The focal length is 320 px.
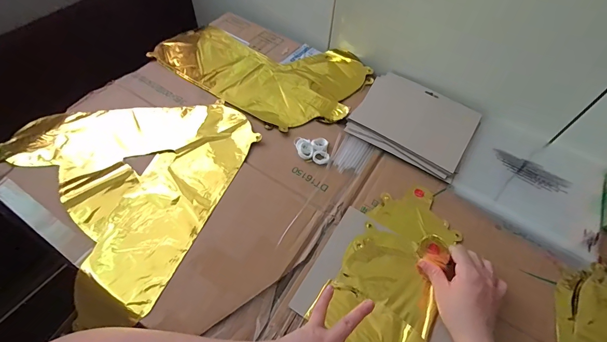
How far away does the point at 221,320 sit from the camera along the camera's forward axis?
1.257 feet

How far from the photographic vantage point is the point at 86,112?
1.849ft

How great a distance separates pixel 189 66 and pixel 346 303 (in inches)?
20.83

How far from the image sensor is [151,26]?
103.3 cm

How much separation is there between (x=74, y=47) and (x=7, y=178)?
540mm

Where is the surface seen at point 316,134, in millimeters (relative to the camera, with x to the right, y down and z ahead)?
(23, -62, 548)

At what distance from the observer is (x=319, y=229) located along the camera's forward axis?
455 millimetres

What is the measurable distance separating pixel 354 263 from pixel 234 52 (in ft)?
1.640

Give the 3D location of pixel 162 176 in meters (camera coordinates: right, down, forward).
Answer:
(-0.213, 0.008, 0.479)

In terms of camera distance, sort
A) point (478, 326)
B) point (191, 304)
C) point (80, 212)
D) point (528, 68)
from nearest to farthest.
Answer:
point (478, 326) → point (191, 304) → point (80, 212) → point (528, 68)

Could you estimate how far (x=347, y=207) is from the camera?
18.78 inches

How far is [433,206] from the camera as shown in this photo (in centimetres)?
48.9

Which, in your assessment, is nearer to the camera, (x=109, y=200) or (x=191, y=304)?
(x=191, y=304)

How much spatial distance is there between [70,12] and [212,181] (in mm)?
694

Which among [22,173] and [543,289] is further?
[22,173]

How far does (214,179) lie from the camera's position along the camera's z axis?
0.484 meters

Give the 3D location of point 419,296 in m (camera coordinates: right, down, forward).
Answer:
(0.149, 0.160, 0.409)

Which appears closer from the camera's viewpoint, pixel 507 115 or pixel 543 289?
pixel 543 289

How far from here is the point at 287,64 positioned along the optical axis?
66.3 centimetres

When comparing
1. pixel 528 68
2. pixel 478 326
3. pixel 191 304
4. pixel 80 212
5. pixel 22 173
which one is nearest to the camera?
pixel 478 326

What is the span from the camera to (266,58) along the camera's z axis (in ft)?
2.194

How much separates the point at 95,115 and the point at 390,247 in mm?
535

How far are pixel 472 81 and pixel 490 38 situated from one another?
0.271 ft
